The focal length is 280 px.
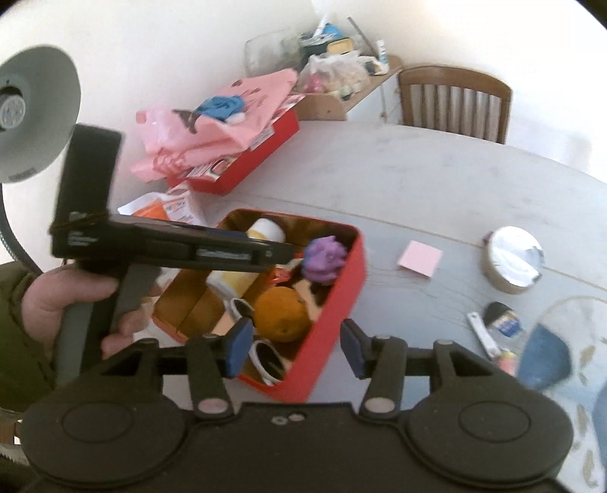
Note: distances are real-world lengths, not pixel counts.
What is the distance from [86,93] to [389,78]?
35.94 inches

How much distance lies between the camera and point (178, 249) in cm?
14.8

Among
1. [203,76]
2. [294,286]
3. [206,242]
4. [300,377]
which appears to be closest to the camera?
[206,242]

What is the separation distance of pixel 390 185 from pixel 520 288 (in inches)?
9.98

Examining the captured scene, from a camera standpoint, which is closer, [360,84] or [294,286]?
[294,286]

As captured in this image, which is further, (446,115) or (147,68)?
(446,115)

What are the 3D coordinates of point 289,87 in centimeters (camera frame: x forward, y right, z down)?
(51.1, -1.7, -35.8)

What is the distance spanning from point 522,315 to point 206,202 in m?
0.543

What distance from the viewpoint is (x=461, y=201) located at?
1.170 ft

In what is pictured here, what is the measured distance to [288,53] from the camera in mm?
705

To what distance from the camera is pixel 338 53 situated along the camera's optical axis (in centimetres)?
76.6

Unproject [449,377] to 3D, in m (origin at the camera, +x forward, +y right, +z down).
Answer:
(0.064, 0.042, 0.033)

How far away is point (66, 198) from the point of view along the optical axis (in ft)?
0.354

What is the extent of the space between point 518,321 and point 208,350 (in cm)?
28.0

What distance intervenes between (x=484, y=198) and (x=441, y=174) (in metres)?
0.087

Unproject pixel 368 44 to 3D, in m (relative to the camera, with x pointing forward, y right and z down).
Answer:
(0.829, 0.272, -0.820)

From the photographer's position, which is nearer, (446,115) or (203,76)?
(203,76)

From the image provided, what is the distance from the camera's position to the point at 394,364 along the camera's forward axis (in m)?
0.075

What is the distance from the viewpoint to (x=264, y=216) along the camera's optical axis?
351 millimetres

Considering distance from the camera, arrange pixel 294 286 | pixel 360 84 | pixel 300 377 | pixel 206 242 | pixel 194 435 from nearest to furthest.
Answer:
pixel 194 435 → pixel 206 242 → pixel 300 377 → pixel 294 286 → pixel 360 84

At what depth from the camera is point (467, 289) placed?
0.887ft

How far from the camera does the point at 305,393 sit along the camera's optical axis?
0.773ft

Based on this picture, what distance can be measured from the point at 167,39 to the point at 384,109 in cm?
70.2
